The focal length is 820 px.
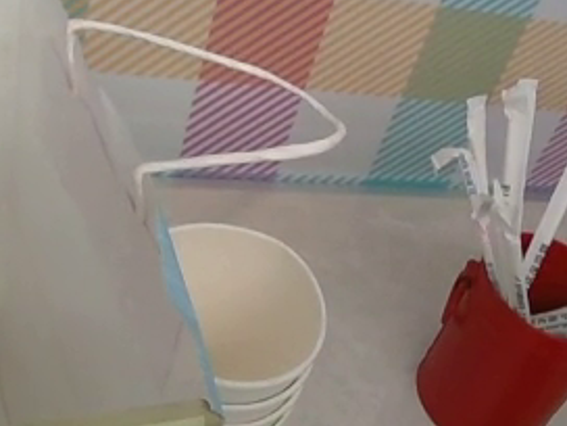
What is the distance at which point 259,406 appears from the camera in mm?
320

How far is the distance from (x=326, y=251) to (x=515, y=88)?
0.692 ft

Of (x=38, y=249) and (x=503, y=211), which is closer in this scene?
(x=38, y=249)

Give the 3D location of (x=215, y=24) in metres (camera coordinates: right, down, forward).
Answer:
(-0.049, -0.137, 0.595)

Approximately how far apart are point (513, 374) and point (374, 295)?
6.02 inches

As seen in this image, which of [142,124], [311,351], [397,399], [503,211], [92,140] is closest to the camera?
[92,140]

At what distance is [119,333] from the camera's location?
0.258 meters

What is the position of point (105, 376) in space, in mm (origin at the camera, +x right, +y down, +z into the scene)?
(-60, 55, 278)

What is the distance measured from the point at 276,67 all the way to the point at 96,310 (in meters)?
0.388

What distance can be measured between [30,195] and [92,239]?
0.276 ft

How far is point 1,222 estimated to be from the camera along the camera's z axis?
1.269 feet

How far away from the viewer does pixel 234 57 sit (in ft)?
2.032

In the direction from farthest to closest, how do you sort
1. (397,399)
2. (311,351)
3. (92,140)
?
(397,399) > (311,351) > (92,140)

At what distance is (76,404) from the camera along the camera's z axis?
321 mm

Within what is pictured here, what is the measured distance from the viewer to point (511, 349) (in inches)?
18.76

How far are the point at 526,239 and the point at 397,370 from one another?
0.417 ft

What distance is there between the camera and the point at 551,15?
0.672 m

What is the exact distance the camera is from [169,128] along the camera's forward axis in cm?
64.9

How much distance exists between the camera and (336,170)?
2.384 ft

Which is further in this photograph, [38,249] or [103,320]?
[38,249]

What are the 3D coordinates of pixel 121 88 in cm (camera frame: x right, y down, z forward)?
(-12.0, -9.2, 61.3)

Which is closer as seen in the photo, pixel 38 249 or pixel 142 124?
pixel 38 249

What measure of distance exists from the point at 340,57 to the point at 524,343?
0.280m
